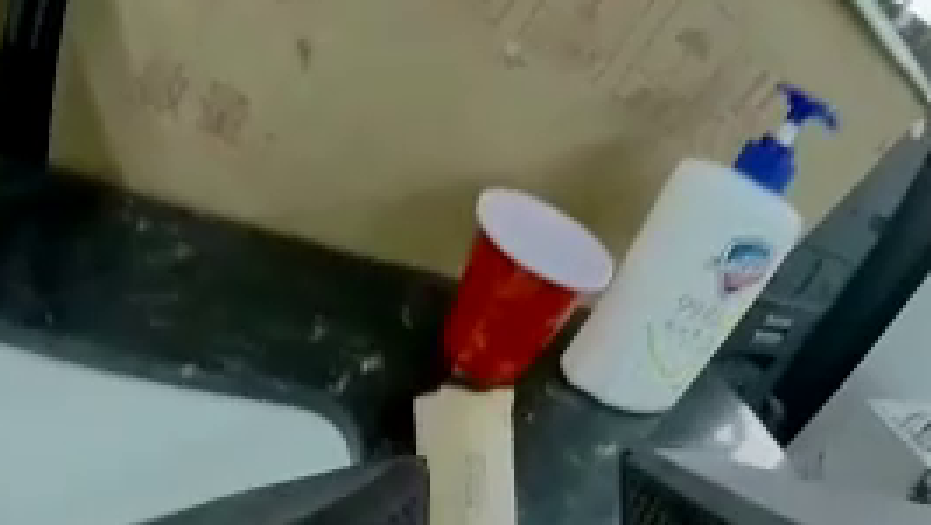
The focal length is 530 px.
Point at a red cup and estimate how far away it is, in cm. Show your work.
Location: (526, 292)
Opposite edges: (461, 280), (573, 309)
Span in the image = sqrt((573 - 461)^2 + (309 - 280)^2) = 116 px
Real span: about 5.5 cm
Distance = focal length * real span / span in the image = 530 * 5.5 / 116 = 25.1 cm
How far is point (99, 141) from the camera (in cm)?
23.6
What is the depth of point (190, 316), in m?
0.211
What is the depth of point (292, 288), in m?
0.258
